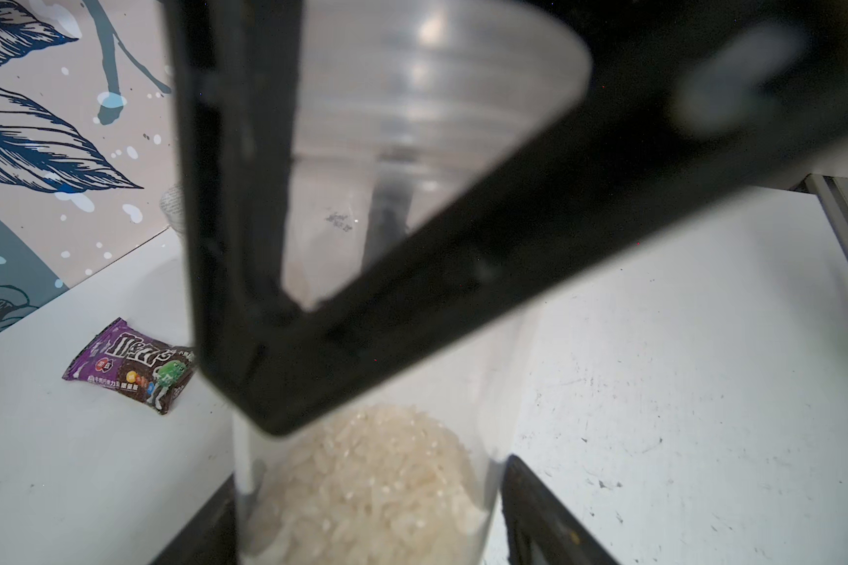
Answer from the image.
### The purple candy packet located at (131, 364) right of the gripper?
no

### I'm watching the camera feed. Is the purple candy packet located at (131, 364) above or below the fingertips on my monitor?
above

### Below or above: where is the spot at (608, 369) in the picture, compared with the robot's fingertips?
above

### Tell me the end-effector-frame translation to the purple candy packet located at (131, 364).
left by 206 mm; down by 93 mm; forward by 155 mm

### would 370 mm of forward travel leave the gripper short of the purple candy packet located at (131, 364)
no

